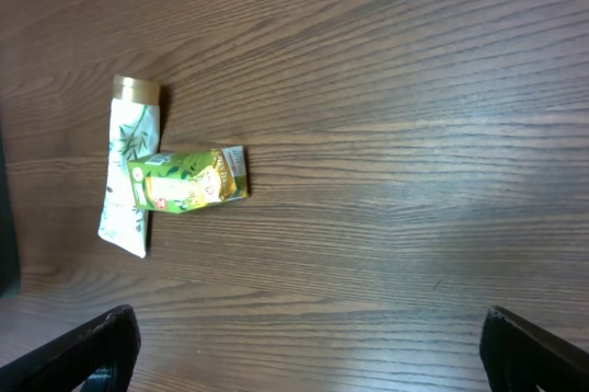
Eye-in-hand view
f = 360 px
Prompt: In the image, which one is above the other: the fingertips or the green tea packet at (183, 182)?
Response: The green tea packet at (183, 182)

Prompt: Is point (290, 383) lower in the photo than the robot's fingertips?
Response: Yes

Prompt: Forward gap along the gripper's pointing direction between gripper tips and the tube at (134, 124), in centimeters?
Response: Approx. 32.5 cm

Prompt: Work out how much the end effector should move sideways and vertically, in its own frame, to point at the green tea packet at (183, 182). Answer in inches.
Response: Left 5.0 in, then down 2.5 in

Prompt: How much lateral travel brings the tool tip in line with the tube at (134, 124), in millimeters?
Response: Left 199 mm

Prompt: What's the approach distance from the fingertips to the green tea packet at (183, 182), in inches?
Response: Approx. 10.0 in

